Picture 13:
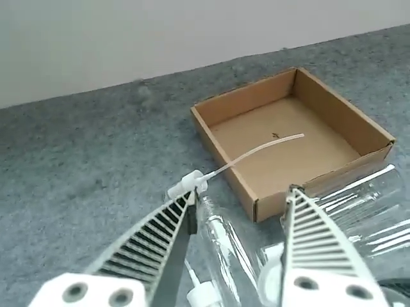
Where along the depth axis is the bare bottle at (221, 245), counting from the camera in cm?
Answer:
27 centimeters
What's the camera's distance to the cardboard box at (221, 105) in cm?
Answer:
35 centimeters
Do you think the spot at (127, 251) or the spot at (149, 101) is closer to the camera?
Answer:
the spot at (127, 251)
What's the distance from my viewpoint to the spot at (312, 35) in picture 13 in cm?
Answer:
47 centimeters
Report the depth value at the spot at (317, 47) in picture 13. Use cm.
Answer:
45 centimeters
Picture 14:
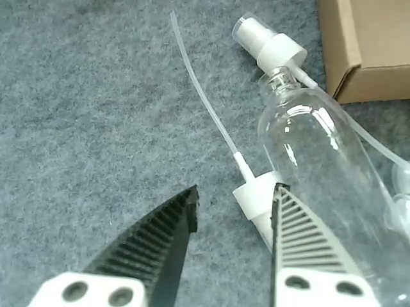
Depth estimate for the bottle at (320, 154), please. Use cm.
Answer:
13 centimeters
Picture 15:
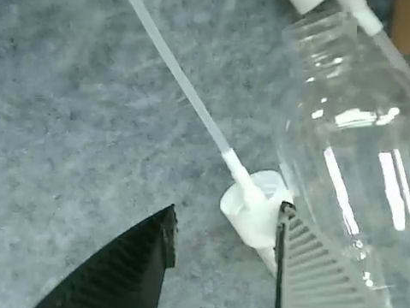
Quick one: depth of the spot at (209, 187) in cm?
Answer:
14 centimeters
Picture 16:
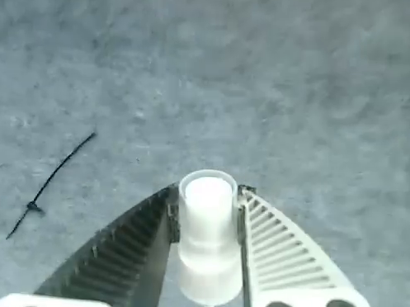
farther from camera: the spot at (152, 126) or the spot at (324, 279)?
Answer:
the spot at (152, 126)
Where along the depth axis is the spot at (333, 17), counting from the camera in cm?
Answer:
23 centimeters
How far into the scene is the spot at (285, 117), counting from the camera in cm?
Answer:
24 centimeters
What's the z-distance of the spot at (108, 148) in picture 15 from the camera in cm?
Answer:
14 centimeters
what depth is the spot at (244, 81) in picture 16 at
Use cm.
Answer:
24 centimeters
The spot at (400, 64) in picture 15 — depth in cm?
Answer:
12 centimeters
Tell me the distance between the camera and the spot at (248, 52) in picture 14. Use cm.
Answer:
18 centimeters
